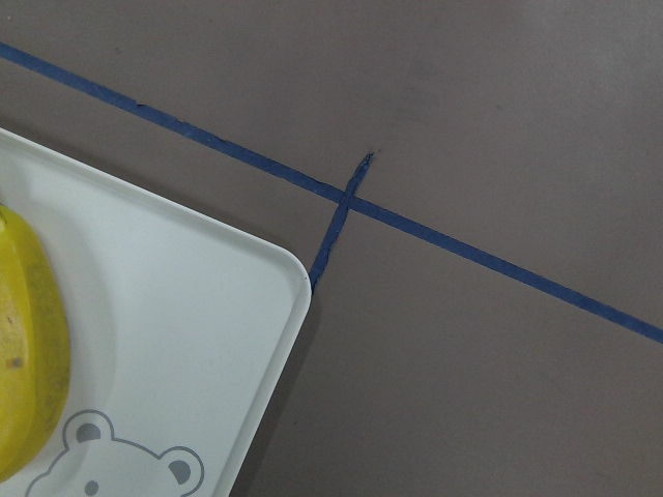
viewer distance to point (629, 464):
36.1 centimetres
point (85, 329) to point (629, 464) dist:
41.3 centimetres
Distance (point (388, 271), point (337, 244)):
4.3 centimetres
